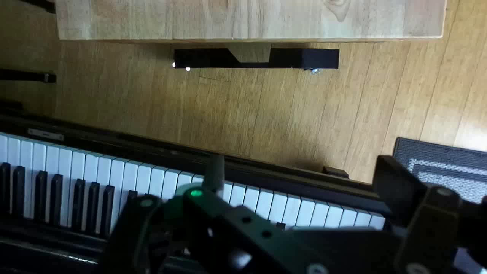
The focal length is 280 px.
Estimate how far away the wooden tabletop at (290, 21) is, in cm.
44.0
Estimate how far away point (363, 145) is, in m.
1.221
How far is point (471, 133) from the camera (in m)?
1.157
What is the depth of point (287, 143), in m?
1.261
